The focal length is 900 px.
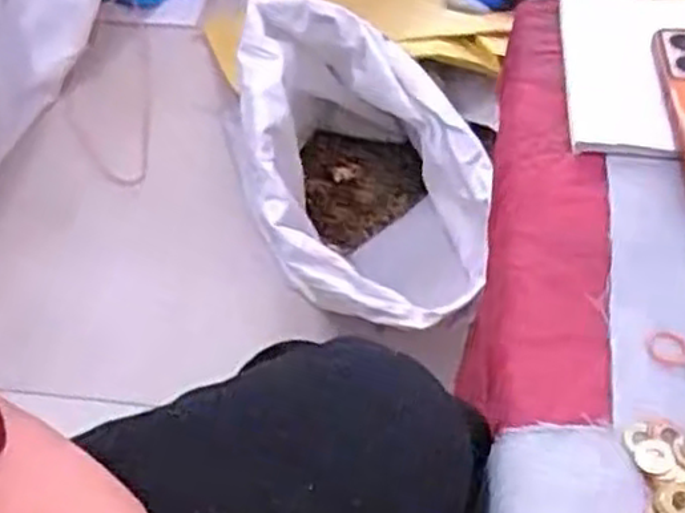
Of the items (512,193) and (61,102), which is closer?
(512,193)

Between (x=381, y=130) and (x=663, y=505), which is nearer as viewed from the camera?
(x=663, y=505)

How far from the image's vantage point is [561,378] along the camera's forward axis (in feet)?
1.355

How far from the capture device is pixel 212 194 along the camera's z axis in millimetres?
1055

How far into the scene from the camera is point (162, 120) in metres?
1.101

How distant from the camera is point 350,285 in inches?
29.23

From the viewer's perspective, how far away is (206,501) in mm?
381

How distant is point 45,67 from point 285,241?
495mm

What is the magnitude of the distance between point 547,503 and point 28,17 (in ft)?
2.889

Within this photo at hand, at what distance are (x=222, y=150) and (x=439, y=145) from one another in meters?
0.390

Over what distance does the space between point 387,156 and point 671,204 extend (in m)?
0.587

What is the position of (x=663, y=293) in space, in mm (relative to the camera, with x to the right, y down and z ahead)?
(158, 18, 438)

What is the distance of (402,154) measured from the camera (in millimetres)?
1020

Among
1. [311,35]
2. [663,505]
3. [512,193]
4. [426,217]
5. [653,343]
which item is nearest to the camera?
[663,505]

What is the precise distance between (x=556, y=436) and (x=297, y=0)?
0.502 meters

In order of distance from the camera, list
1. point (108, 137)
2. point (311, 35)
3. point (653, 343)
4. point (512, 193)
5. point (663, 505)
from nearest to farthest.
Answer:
1. point (663, 505)
2. point (653, 343)
3. point (512, 193)
4. point (311, 35)
5. point (108, 137)

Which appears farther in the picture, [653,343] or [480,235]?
[480,235]

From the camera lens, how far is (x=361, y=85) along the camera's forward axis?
2.631ft

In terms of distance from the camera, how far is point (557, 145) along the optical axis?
1.632ft

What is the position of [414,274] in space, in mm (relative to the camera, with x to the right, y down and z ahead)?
(77, 19, 963)

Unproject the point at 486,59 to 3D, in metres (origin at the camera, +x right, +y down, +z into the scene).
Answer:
(0.149, -0.204, 0.918)

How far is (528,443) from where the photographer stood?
39.3cm

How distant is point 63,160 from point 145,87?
0.460 feet
